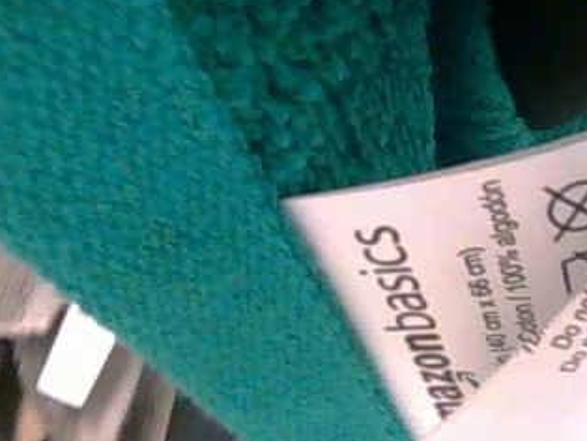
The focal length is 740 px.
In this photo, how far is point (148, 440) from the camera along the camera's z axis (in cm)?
28.8

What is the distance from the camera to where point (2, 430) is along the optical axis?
1.000 ft

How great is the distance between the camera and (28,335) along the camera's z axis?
0.935ft

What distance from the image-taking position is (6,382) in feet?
1.015

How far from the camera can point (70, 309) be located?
0.905ft

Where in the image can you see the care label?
(576, 270)
